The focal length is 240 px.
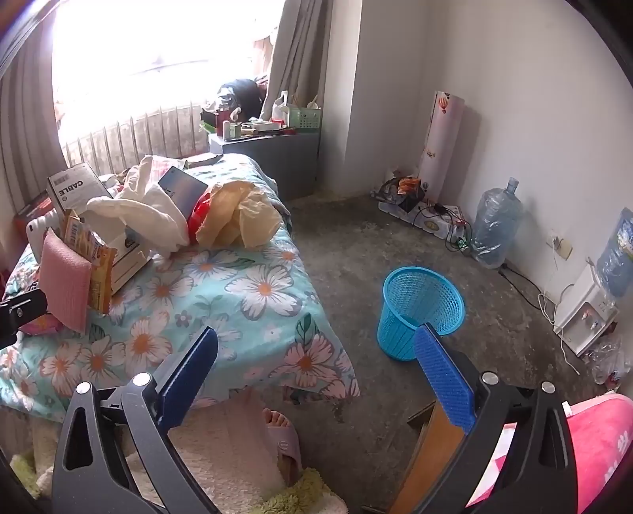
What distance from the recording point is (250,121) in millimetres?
1227

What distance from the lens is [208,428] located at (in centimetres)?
18.3

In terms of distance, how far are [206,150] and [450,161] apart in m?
2.234

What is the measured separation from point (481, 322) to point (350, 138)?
1194 mm

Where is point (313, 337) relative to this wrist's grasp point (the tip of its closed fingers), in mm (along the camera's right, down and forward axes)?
(-2, 37, 94)

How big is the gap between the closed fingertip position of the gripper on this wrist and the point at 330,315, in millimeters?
743

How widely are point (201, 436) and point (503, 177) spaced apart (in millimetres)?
1651

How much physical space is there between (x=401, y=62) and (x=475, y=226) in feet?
3.660

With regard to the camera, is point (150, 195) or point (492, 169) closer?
point (150, 195)

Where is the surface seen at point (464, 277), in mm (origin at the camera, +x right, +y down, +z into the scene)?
(753, 84, 1054)

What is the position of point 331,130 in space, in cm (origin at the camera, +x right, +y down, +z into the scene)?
(10.7, -81.1, 136.5)

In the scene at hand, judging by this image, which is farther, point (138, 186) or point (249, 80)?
point (249, 80)

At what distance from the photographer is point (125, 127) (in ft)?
5.048

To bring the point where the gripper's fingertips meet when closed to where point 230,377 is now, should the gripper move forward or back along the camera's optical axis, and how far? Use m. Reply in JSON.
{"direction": "forward", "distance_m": 0.061}

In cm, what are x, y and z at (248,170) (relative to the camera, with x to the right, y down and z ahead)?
(-14.5, -20.0, 50.0)

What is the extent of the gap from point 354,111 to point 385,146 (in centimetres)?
37.4

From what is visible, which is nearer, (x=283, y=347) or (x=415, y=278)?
(x=283, y=347)

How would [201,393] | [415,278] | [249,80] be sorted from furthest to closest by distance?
1. [249,80]
2. [415,278]
3. [201,393]

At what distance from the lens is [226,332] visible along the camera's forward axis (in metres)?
0.209

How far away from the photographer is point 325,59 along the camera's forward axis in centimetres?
115.0

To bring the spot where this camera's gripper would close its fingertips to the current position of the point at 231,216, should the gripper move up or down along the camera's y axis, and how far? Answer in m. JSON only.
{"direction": "up", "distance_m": 0.092}

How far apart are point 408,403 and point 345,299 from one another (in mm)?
451

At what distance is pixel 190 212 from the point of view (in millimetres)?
306

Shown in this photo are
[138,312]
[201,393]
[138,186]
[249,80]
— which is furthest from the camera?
[249,80]

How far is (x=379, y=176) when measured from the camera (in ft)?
5.252

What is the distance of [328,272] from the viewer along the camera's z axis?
1021mm

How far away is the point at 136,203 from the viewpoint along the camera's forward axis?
213mm
